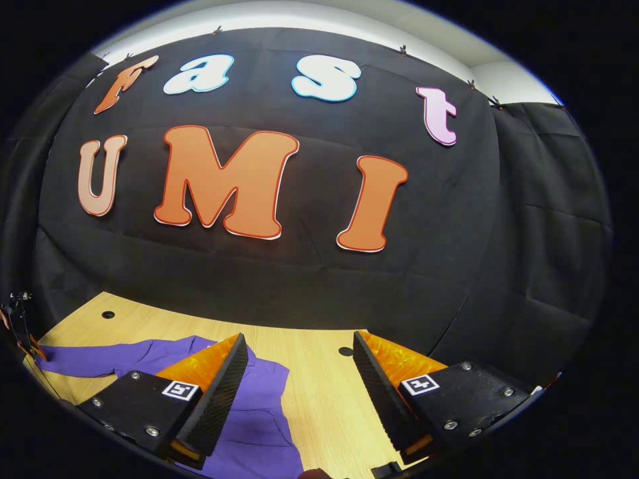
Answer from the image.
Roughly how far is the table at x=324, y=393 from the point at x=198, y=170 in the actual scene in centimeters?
Roughly 69.7 cm in a straight line.
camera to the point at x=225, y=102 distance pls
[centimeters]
About 38.6 cm from the camera.
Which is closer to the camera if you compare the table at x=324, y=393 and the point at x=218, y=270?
The table at x=324, y=393 is closer.
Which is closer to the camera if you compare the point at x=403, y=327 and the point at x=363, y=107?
Should be the point at x=363, y=107.
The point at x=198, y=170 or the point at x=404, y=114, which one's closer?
Closer: the point at x=198, y=170
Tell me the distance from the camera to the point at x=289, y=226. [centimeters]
The depth is 52.5 cm.
